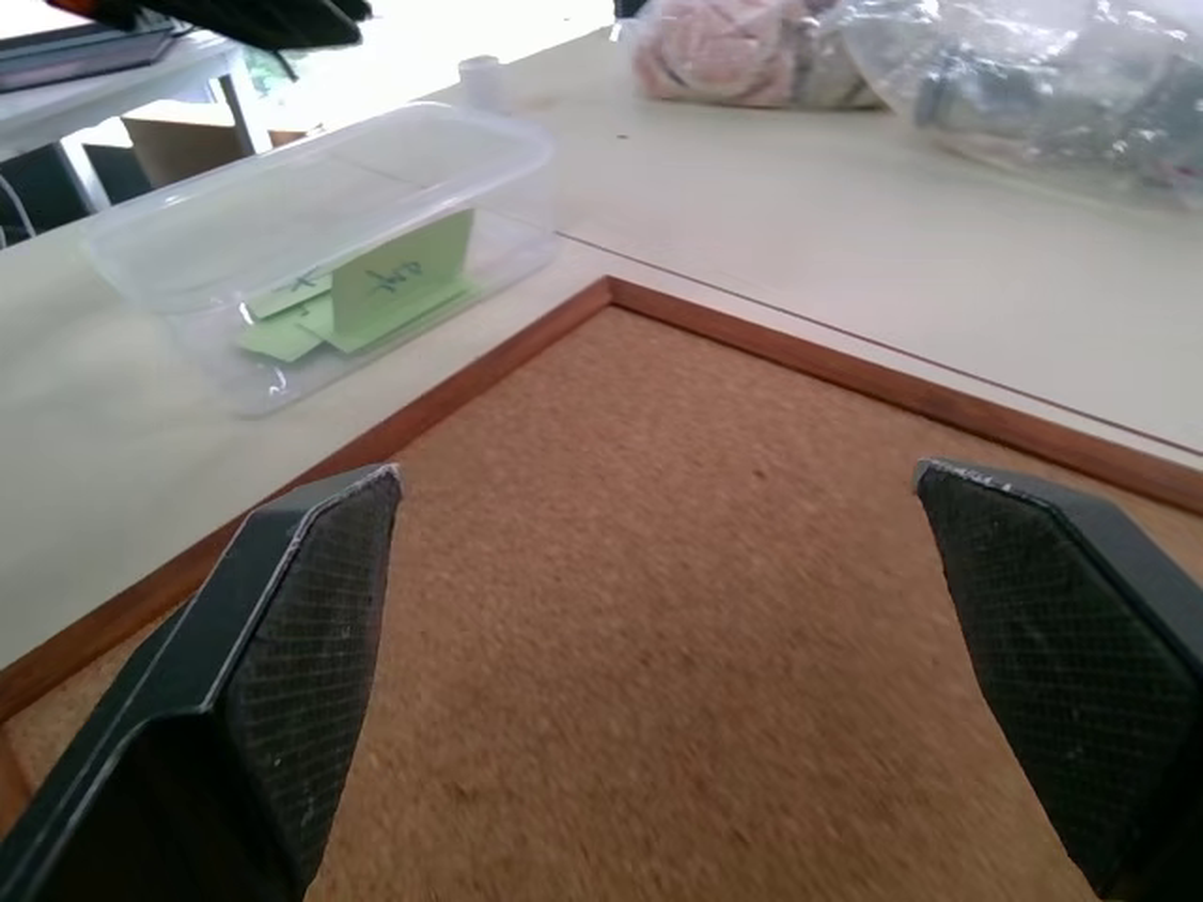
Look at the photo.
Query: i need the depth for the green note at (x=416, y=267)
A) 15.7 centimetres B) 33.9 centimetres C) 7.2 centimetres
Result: B
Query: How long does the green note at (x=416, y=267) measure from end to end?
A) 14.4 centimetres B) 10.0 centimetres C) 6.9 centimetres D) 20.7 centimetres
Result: C
